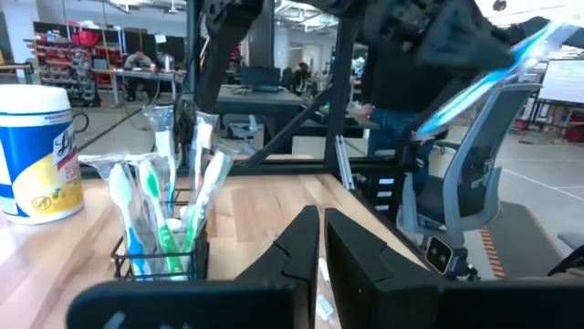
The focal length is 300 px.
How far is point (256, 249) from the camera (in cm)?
42.5
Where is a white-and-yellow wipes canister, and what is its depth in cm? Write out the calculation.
Position in the image: (41, 188)
Edge pixels: (41, 86), (41, 222)
Apparent span = 222 - 86 = 136 px
Real span ≈ 19.8 cm
Distance from the camera = focal length × real span / apparent span = 300 × 19.8 / 136 = 43.7 cm
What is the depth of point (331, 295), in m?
0.35
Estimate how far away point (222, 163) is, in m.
0.26
